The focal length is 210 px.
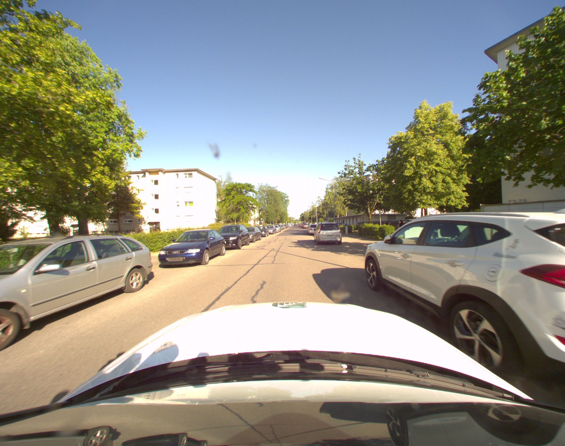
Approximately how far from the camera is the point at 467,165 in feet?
22.9

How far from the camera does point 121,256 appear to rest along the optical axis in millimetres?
4854

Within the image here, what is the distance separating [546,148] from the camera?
5.76 metres

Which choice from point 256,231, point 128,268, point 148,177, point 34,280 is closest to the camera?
point 34,280

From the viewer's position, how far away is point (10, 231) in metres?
28.8

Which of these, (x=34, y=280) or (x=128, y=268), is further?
(x=128, y=268)

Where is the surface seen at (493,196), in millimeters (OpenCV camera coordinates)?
(35133, -4244, 35872)

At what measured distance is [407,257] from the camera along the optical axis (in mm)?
3428

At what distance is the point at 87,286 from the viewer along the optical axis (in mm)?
3996

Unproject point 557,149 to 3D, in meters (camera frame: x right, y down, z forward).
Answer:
(7.18, -1.88, 5.60)

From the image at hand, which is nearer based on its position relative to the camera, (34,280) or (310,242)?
(34,280)

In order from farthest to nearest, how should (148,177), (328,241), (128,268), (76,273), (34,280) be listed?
(148,177), (328,241), (128,268), (76,273), (34,280)

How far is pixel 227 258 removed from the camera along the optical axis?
9.76 m

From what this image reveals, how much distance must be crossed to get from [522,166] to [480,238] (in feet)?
22.7

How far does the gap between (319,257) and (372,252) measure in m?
4.75

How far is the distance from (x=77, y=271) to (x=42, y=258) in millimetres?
538

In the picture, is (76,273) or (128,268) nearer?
(76,273)

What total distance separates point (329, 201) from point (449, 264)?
66138mm

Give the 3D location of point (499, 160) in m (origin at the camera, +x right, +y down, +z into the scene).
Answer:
(6.14, -1.75, 6.10)

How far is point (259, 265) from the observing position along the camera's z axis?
7784mm

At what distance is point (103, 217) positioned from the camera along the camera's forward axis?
23.7 m

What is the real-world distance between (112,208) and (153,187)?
736cm

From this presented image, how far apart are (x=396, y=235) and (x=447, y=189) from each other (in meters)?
16.0
